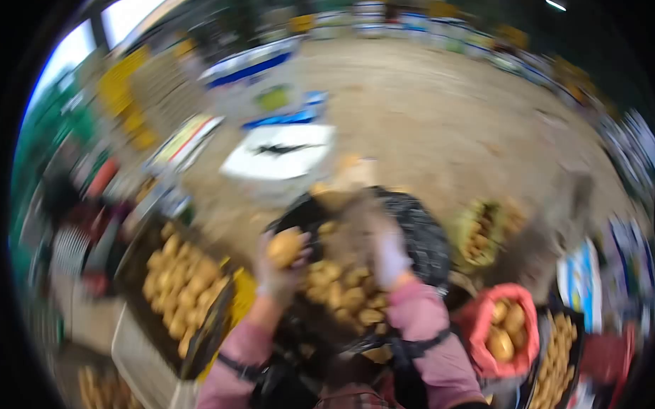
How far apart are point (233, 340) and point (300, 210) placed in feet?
2.60

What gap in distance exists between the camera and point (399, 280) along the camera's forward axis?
0.32 m

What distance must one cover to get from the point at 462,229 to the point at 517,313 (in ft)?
1.38

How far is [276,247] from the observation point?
386 millimetres

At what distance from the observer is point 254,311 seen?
32.6 centimetres

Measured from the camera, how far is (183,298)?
0.62 meters

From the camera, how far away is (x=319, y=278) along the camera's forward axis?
0.85 metres

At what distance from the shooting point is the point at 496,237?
688mm

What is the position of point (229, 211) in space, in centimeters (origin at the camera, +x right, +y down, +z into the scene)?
(-61.3, 3.6, 126.8)

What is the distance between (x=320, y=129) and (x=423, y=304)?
0.89 metres

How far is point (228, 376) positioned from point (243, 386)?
31 mm

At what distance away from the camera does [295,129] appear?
101.0 cm

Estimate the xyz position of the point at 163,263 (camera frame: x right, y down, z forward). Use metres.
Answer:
(-0.727, 0.242, 0.729)

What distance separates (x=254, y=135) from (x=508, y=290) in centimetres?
124.5

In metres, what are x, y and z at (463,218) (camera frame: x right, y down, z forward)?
(0.560, 0.049, 0.768)

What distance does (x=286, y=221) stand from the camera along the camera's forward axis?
1066mm

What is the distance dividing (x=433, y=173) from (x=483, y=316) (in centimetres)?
101.0

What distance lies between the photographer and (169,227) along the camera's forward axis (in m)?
0.75
